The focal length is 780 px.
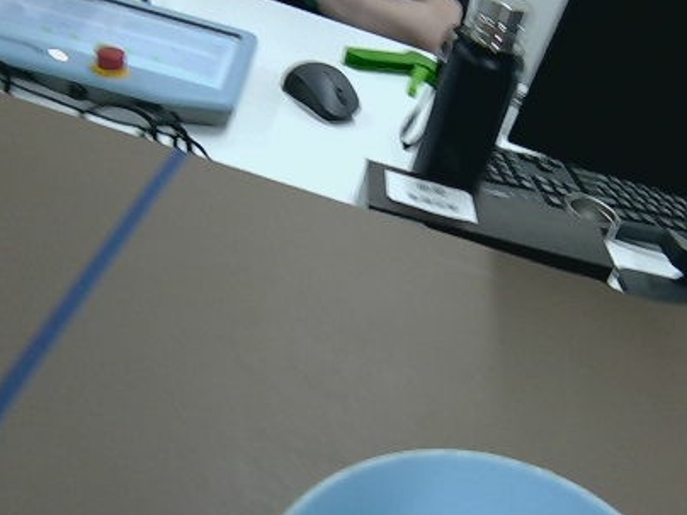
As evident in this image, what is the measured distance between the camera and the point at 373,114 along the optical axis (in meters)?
0.948

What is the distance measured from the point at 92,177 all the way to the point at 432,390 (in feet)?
0.839

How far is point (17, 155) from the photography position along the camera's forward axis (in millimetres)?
506

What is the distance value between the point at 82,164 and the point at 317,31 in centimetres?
66.9

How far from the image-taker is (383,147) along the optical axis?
2.915ft

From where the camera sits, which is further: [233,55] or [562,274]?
[233,55]

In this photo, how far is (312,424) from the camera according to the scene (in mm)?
387

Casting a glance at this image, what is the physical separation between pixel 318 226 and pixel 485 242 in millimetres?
182

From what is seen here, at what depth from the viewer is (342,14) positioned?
1.258 metres

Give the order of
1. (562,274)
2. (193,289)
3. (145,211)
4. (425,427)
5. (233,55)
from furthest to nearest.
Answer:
(233,55) → (562,274) → (145,211) → (193,289) → (425,427)

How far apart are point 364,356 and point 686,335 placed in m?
0.253

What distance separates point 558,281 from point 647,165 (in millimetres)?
160

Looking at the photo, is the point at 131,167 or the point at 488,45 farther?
the point at 488,45

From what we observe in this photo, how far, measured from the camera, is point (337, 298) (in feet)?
1.558

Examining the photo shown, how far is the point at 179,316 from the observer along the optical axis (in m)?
0.424

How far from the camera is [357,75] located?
1.032m

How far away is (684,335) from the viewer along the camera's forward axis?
54.4 cm

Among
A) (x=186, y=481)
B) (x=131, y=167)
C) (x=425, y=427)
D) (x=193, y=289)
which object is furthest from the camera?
(x=131, y=167)

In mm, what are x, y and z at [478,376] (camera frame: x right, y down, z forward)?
(78, 69, 450)

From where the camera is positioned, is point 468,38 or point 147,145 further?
point 468,38

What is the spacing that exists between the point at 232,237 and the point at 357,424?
0.161m

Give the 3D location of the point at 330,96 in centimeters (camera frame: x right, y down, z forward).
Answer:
(-1.4, -18.5, 90.4)

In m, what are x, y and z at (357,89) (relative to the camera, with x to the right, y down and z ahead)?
(0.019, -0.212, 0.996)
